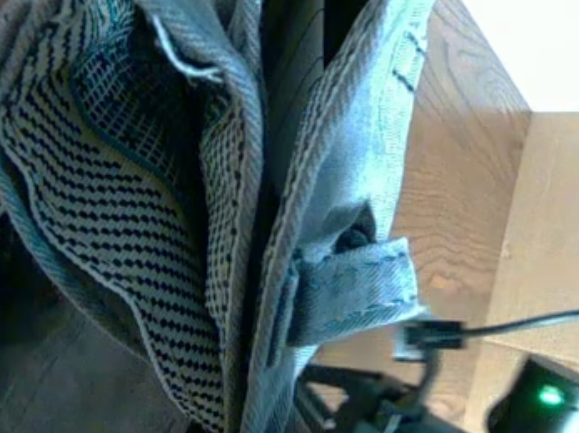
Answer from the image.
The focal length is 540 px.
Operator: How far from the camera would you say the spot at pixel x=426, y=100 is, in millimeters? Just the number.
Robot: 656
Operator: How much distance lies between the spot at pixel x=426, y=100 and the spot at pixel x=162, y=345, point to point, in millimeters? Just the number.
Robot: 619
Operator: What's the z-distance of the spot at pixel x=441, y=338 from the camera, in millimeters? Just the number.
Robot: 399
Operator: Of the spot at pixel x=389, y=432 and the spot at pixel x=511, y=195, is the latter farther from the camera? Reply YES or NO.
Robot: YES
Operator: Please estimate how far the spot at pixel x=479, y=218 lies from the spot at pixel x=509, y=413. Answer in millimeters. Just the number.
Robot: 554
Operator: Is the spot at pixel x=479, y=218 farther from the camera than the spot at pixel x=162, y=345, or is it the other way around?
Robot: spot at pixel x=479, y=218
